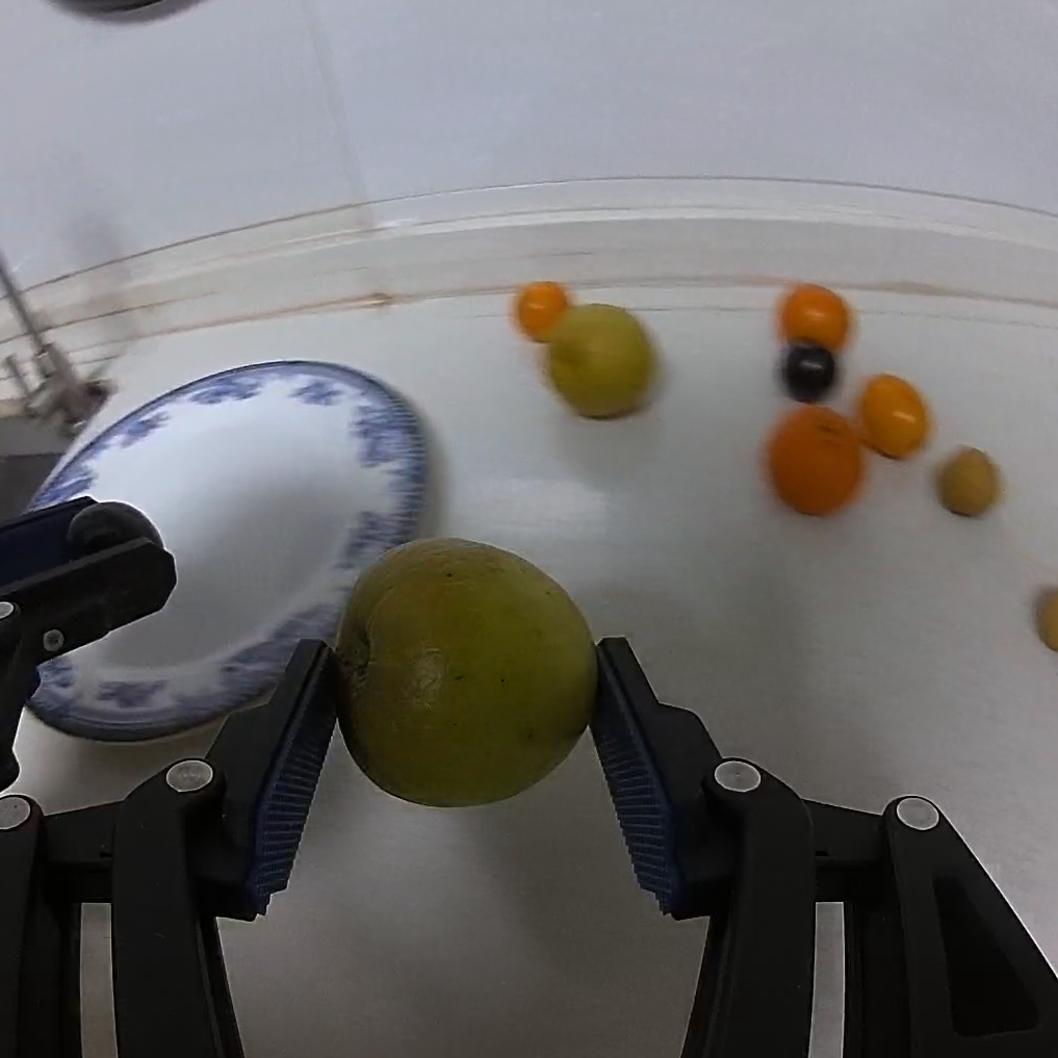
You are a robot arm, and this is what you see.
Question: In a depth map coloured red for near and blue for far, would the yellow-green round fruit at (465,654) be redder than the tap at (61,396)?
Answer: yes

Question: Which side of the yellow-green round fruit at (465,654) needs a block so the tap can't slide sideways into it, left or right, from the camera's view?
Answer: left

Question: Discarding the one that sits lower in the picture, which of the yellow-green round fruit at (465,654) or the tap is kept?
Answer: the tap

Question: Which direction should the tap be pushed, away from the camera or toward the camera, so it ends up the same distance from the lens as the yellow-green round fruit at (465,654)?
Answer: toward the camera

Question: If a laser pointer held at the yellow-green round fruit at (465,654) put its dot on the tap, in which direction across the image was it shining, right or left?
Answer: left

